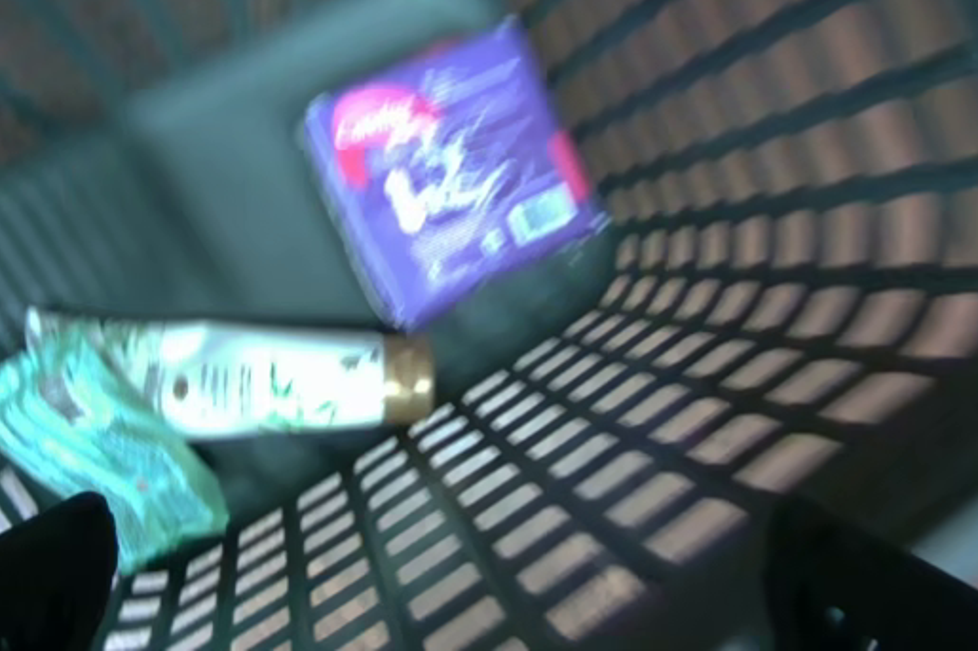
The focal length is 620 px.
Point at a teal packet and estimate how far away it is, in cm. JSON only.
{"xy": [56, 410], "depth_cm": 28.6}
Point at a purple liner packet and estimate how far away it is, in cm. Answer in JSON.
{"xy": [439, 147], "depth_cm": 30.7}
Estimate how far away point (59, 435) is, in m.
0.290
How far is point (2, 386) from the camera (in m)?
0.288
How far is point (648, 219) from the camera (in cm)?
34.2
